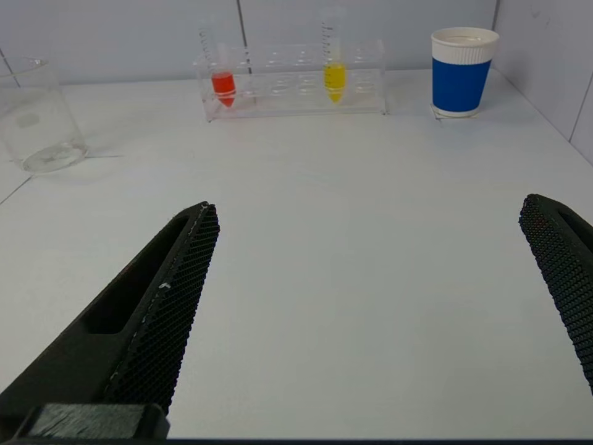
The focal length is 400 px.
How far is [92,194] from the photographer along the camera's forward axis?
426 millimetres

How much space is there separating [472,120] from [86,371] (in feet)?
1.659

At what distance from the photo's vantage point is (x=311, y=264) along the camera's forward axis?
310 mm

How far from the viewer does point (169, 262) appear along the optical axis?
9.8 cm

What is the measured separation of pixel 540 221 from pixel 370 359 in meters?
0.159

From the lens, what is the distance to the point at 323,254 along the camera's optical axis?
31.7 centimetres

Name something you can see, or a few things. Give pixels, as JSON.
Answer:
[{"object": "beaker", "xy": [33, 117]}]

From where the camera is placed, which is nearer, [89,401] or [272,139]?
[89,401]

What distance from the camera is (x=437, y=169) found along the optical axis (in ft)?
1.314

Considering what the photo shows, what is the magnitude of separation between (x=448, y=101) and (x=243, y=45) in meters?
0.358

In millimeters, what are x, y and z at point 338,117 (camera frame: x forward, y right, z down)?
(521, 55, -136)

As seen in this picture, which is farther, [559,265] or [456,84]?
[456,84]

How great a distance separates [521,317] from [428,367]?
0.247ft

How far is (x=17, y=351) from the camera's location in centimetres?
27.6

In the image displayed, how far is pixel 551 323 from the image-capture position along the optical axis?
9.44 inches

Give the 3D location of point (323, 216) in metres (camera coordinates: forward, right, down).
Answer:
(0.357, 0.025, -0.006)

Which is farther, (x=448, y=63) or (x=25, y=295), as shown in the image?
(x=448, y=63)

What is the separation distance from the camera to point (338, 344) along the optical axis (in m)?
0.249
